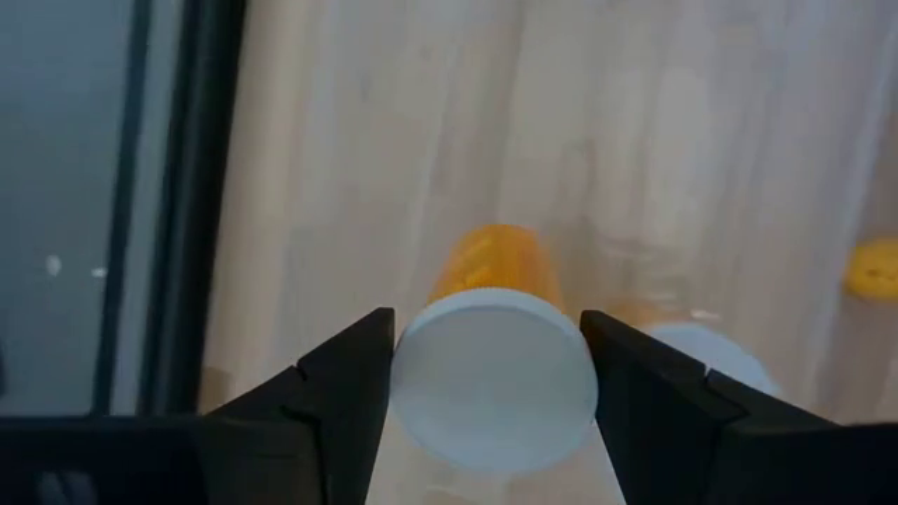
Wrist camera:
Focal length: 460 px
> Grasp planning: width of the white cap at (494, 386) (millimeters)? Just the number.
37
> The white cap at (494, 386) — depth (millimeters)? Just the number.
79
